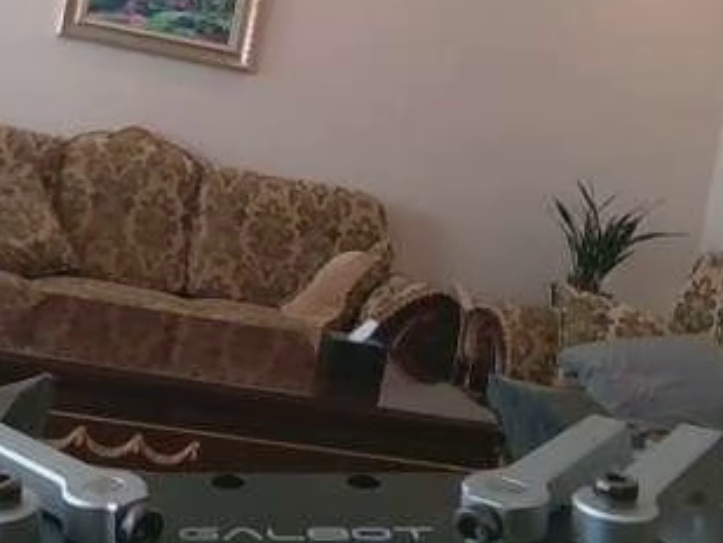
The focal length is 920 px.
Q: From the camera, how far is the point at (x=196, y=285) in meters? Round it. Just the number.
A: 3.4
Q: Pick the farther one: the point at (x=322, y=396) or the point at (x=275, y=285).
A: point at (x=275, y=285)
Q: Which object, the point at (x=48, y=330) or the point at (x=505, y=346), has more distance to the camera?
A: point at (x=505, y=346)
